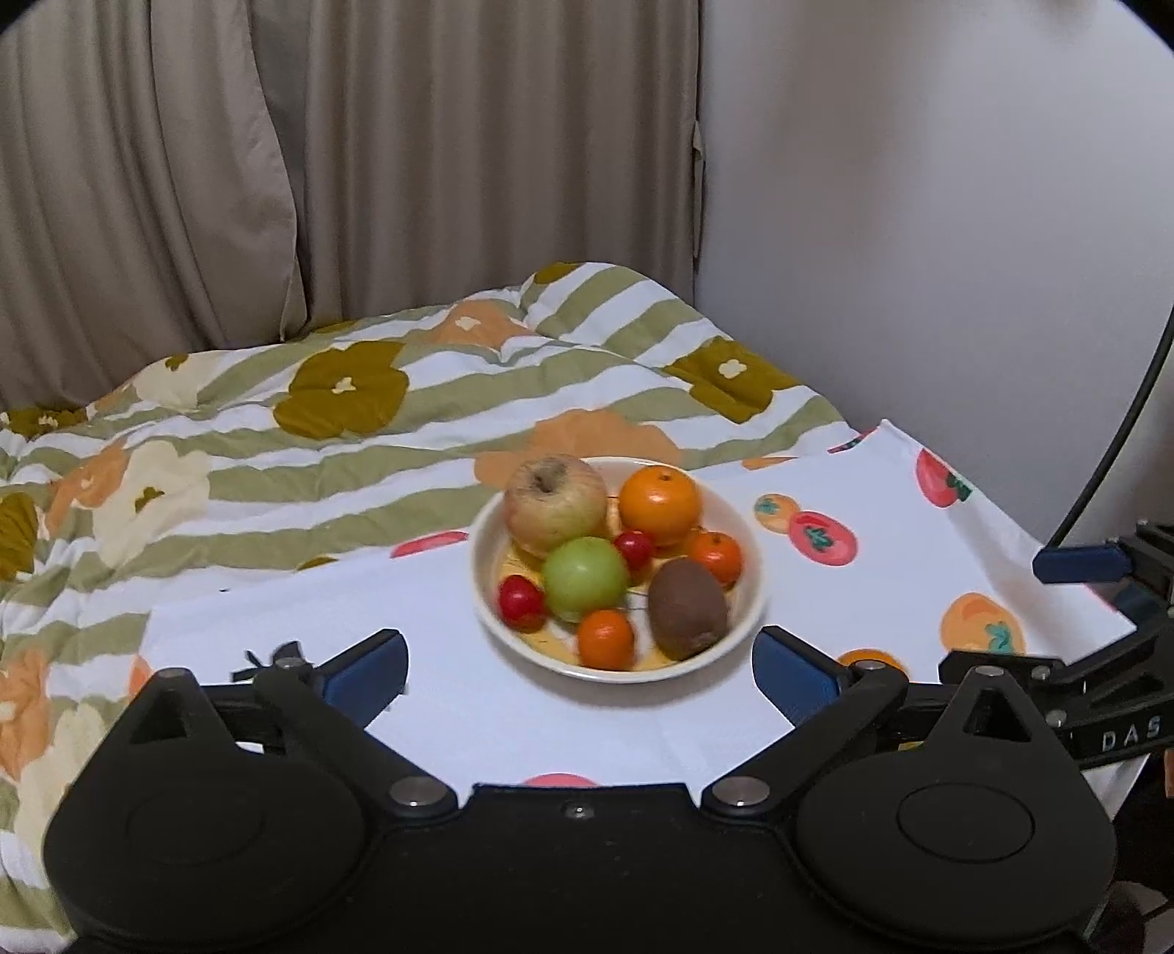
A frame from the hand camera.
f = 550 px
how wide would u say the red cherry-like fruit located at column 519, row 601 is
No need to be exact. -> 3cm.
how wide would u say the smaller green apple located at column 585, row 574 is
No need to be exact. -> 5cm.
Pick the farther one: the smaller green apple located at column 585, row 574 or the red tomato located at column 821, row 538. -> The red tomato.
I want to know how far the red cherry-like fruit located at column 519, row 601 is from the camera. No need to be exact. -> 33cm.
